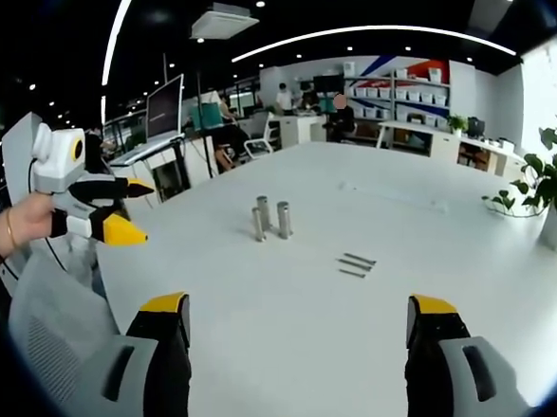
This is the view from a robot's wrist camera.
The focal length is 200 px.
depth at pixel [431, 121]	3.42 metres
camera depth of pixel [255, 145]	2.44 metres
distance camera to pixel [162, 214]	0.49 metres
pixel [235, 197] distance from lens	0.53 metres
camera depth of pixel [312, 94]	3.84 metres
